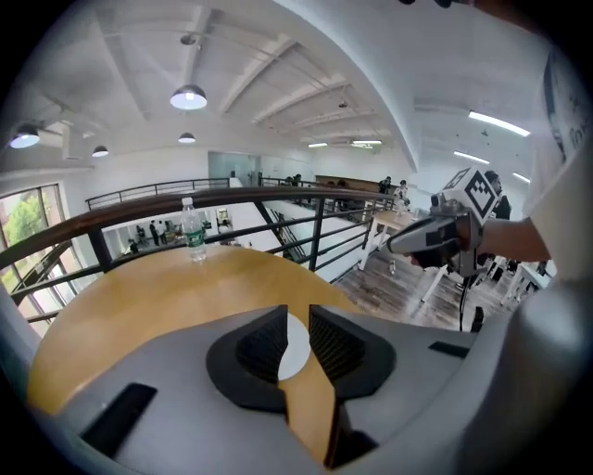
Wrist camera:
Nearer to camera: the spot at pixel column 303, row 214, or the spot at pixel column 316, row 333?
The spot at pixel column 316, row 333
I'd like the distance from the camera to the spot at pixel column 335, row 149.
Roughly 567.1 centimetres
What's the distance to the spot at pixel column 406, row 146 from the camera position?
Roughly 214.8 centimetres
